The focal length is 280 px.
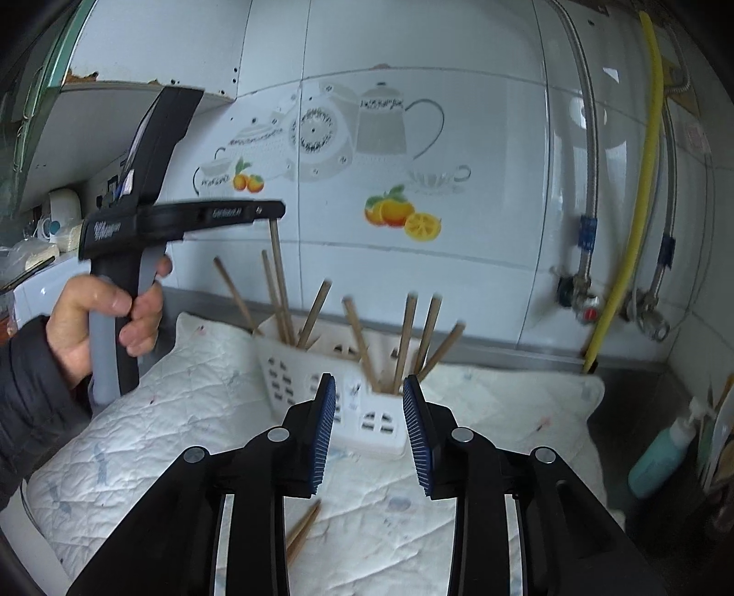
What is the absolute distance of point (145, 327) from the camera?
152 millimetres

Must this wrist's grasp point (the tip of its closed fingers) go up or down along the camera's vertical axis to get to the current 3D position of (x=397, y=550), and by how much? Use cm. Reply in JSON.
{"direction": "down", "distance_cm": 19.8}

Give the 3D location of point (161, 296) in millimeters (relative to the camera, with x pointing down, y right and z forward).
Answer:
(-11, -144, 160)

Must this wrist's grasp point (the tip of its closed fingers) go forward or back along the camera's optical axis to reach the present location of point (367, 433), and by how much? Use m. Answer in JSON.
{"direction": "forward", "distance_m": 0.177}

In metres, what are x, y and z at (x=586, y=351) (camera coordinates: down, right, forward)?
(0.058, 0.326, 0.322)

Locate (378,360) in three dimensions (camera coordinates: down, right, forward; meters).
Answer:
(0.057, 0.015, 0.329)

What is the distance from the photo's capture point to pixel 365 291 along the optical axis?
0.396 meters

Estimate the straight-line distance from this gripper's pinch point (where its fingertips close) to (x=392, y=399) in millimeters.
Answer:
159

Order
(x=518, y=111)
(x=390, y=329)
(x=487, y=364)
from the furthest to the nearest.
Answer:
(x=390, y=329) → (x=487, y=364) → (x=518, y=111)

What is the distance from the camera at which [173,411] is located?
1.135ft

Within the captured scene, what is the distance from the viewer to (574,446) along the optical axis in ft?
0.964

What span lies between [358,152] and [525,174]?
21.1 centimetres

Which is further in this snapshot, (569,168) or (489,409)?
(489,409)

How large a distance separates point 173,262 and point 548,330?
2.302 feet

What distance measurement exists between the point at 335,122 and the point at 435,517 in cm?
48.9

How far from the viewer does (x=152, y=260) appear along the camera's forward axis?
0.147 metres

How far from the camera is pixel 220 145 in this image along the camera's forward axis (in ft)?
1.188

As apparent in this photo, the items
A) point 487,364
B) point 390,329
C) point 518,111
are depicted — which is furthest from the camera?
point 390,329

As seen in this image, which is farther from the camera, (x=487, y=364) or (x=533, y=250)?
(x=487, y=364)

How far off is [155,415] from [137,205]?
0.374 m

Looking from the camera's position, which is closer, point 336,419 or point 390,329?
point 336,419

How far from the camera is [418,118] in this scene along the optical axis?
0.280 m

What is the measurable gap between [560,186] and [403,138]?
0.668 ft

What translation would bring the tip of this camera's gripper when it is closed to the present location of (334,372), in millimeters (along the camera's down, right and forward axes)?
(24, -33, 148)

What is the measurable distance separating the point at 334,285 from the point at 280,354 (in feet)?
0.482

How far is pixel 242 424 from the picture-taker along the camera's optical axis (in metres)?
0.349

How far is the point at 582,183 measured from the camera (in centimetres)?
24.6
